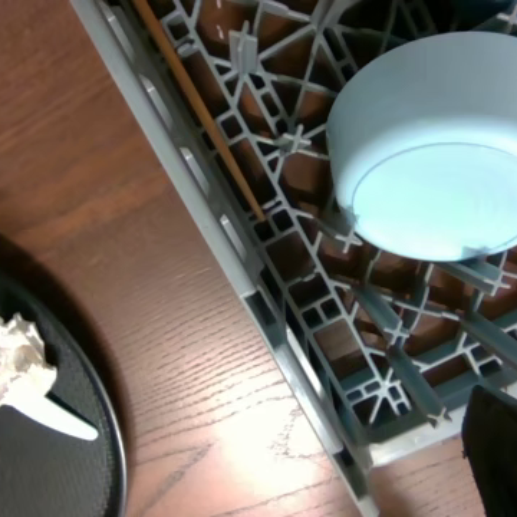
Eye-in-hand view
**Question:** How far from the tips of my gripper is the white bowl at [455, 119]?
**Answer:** 15.5 cm.

